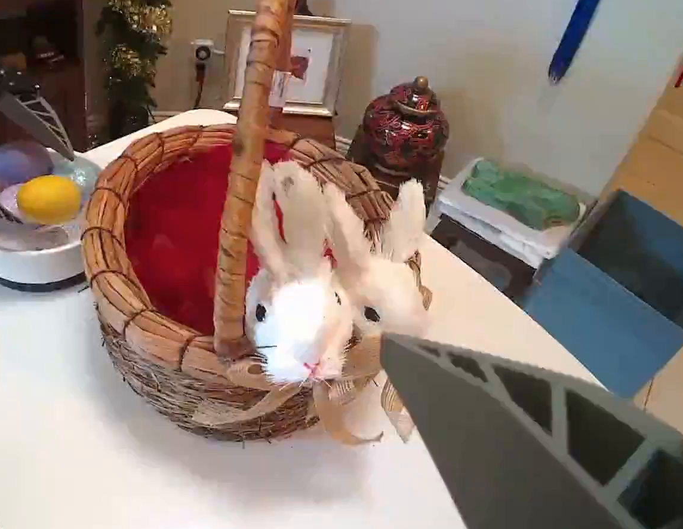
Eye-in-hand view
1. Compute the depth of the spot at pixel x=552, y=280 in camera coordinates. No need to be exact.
1.45 metres or so.
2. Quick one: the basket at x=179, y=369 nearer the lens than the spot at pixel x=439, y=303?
yes
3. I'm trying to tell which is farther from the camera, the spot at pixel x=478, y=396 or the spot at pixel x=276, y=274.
Probably the spot at pixel x=276, y=274.
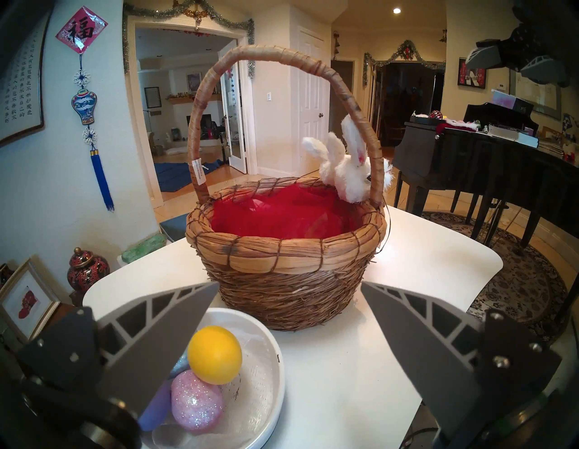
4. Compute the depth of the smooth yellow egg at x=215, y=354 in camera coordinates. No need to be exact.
0.15 metres or so.
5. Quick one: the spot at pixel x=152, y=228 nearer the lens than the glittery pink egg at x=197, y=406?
no
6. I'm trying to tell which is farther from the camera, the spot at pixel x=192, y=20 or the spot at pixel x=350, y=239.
Probably the spot at pixel x=192, y=20.
